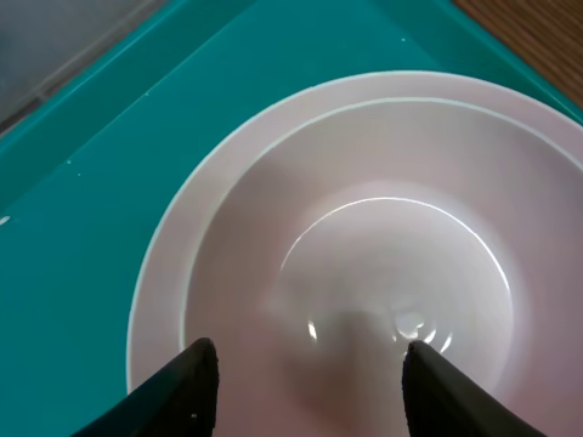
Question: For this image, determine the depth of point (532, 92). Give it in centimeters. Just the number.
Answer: 14.5

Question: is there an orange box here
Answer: No

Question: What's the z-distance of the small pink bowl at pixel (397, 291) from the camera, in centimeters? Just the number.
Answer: 14.4

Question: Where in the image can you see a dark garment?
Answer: Not in this picture

